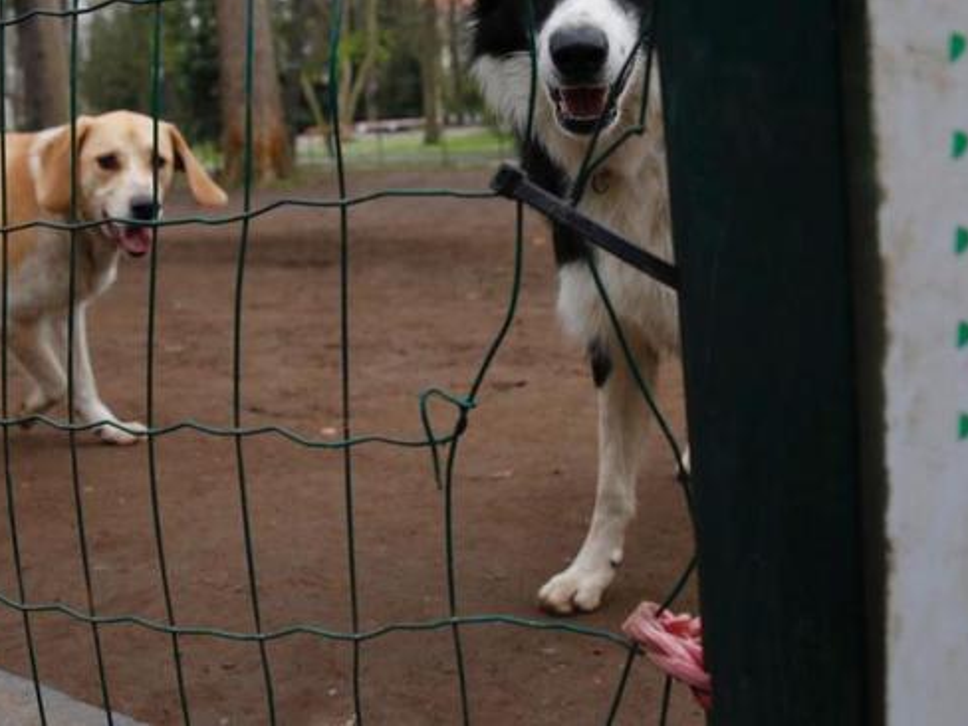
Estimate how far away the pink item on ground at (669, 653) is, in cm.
109.8
